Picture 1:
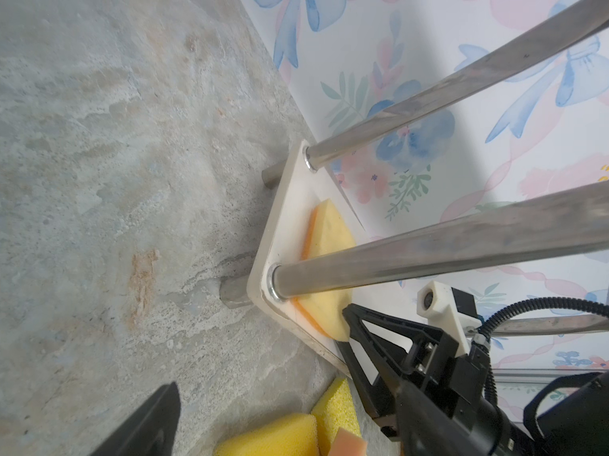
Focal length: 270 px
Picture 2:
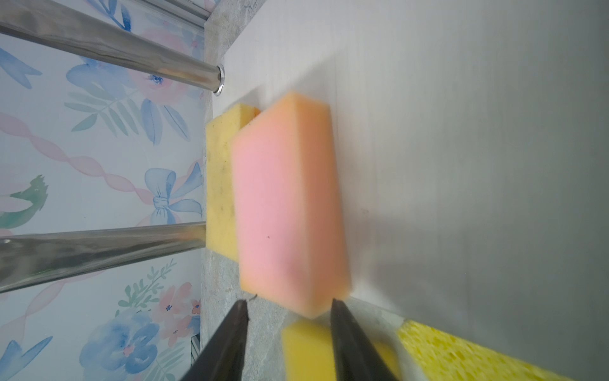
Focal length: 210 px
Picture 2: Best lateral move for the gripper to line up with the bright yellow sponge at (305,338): right.
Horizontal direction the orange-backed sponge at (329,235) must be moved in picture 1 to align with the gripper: left.
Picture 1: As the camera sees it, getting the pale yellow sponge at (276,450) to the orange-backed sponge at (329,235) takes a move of 5 cm to the right, 17 cm up and 3 cm forward.
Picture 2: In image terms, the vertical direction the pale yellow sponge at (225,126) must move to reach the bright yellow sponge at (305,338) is down.
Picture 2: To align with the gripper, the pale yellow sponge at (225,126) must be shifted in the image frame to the right.
